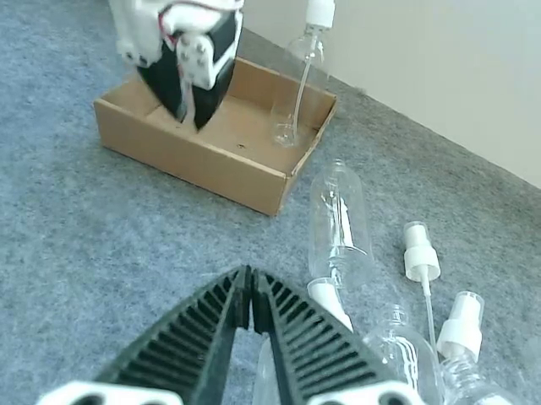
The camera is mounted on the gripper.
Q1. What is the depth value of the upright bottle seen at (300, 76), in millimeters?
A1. 310 millimeters from the camera.

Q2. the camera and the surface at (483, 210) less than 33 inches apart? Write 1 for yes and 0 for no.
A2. 1

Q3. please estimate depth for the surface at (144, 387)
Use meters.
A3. 0.077 meters or so.

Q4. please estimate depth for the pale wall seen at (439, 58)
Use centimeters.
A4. 41.2 centimeters or so.

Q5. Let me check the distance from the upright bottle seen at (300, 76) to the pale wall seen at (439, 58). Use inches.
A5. About 7.6 inches.

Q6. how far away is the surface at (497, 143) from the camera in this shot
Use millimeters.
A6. It's roughly 409 millimeters from the lens.

